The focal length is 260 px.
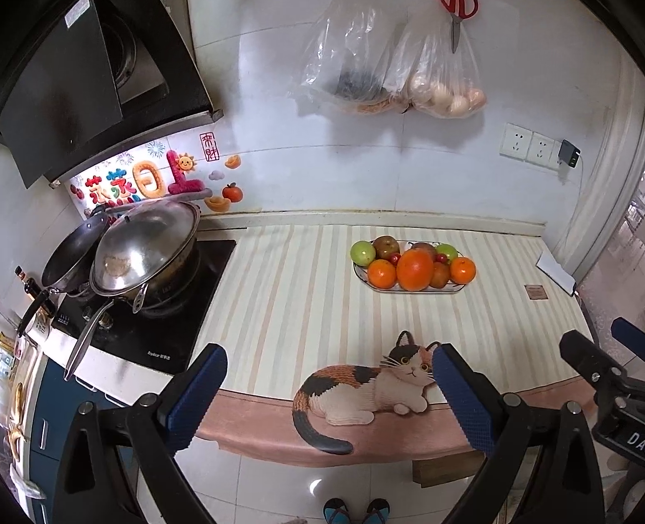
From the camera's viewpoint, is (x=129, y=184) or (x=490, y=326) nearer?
(x=490, y=326)

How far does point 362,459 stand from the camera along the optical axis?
0.33 meters

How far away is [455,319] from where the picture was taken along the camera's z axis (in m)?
0.48

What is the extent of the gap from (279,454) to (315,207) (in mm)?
597

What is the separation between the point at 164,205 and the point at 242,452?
587 millimetres

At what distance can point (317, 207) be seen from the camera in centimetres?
69.6

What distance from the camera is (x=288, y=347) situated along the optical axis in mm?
471

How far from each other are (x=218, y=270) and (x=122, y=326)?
31.6 cm

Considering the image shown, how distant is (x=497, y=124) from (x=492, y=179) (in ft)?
0.53

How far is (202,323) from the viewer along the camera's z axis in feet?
1.69

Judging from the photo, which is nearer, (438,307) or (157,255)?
(157,255)

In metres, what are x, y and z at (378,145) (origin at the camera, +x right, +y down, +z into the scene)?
(0.129, -0.274, 0.545)

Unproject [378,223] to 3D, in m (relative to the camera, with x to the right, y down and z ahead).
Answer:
(0.155, -0.107, 0.699)

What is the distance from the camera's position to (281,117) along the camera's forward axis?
1.676ft

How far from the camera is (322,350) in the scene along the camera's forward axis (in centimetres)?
46.1

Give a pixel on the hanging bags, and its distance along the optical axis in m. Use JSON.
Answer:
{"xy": [393, 71], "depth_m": 0.336}

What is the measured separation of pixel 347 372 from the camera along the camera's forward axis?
16.79 inches

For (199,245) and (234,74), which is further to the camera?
(199,245)
